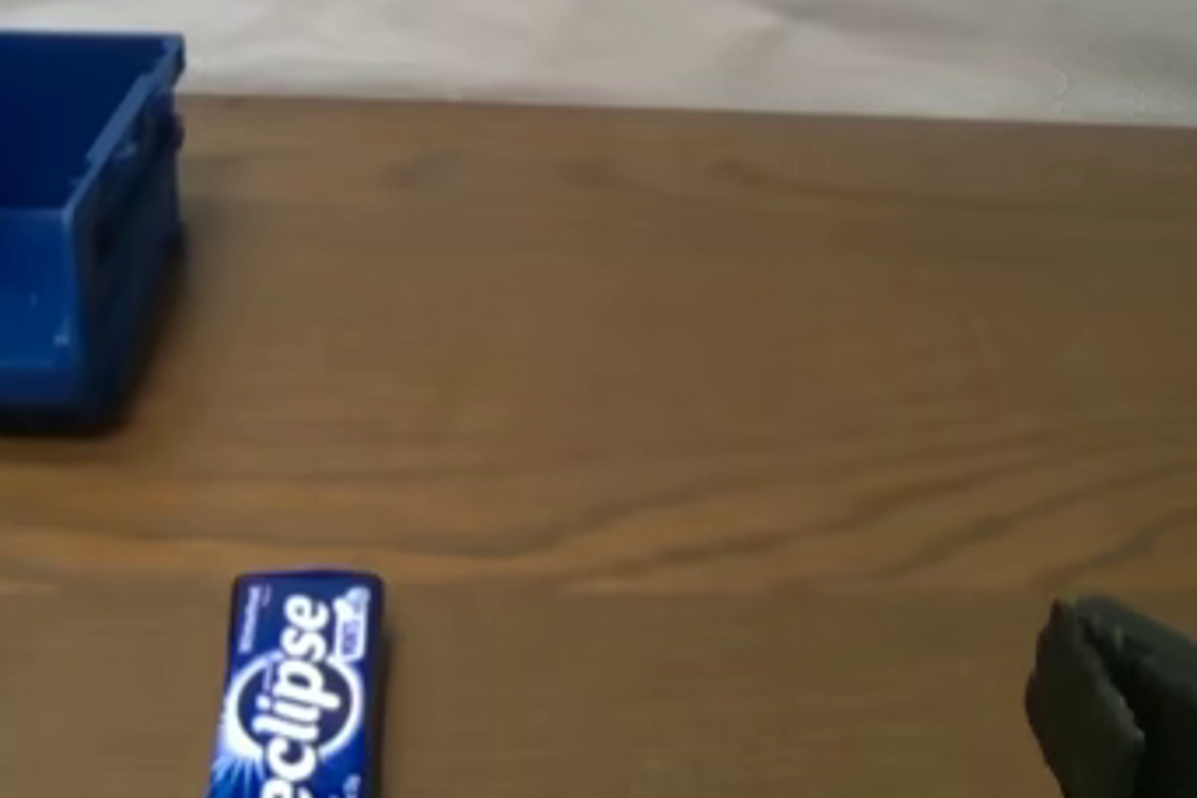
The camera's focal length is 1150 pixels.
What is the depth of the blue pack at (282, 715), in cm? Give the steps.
Actual span ~ 3.5 cm
Edges: (223, 713), (377, 719)
Span in the image = sqrt((377 - 223)**2 + (719 - 713)**2) = 154 px
Depth = focal length * actual span / span in the image = 1150 * 3.5 / 154 = 26.1 cm
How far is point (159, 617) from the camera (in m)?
0.31
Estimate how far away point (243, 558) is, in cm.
33.1
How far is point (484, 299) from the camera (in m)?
0.46
